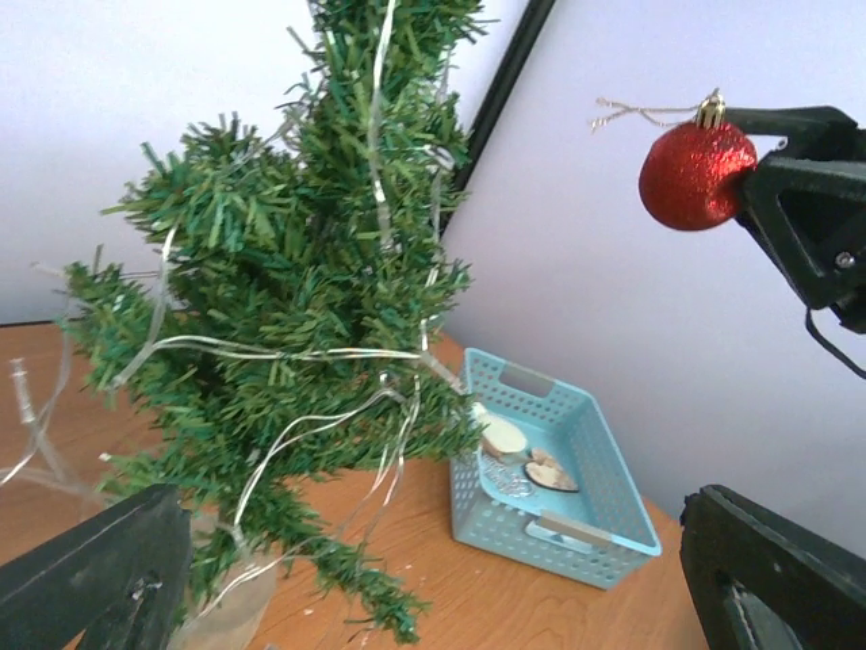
Q1. Would lifting the tree straight up in the picture leave it on the left side of the image?
A1. yes

Q2. To line up the gripper with the tree, which way, left or right, should the gripper be moved in the camera's view?
A2. left

Q3. Suppose the red glitter ball stays put and the gripper edges right from the camera's view. Does the gap between them shrink?
A3. yes

Q4. To measure how far the red glitter ball is from the gripper, holding the tape's zero end at the gripper, which way would the tape run as seen from the camera, left or right?
A4. right

